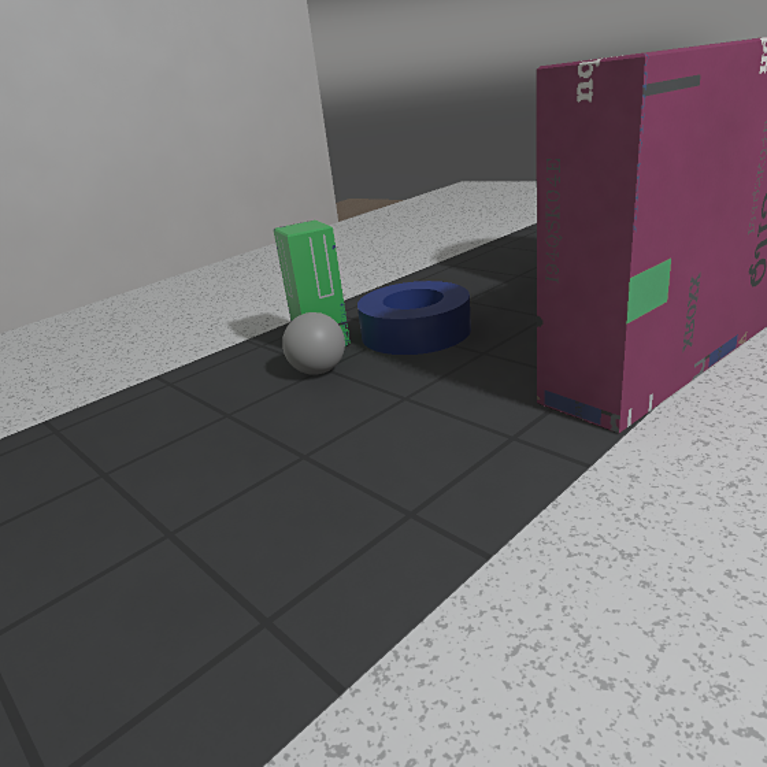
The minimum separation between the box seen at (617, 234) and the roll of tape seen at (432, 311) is 6.8 centimeters.
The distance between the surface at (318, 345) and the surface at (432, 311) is 6.0 centimeters.
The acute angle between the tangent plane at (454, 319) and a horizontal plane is 90 degrees.
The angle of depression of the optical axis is 26 degrees.
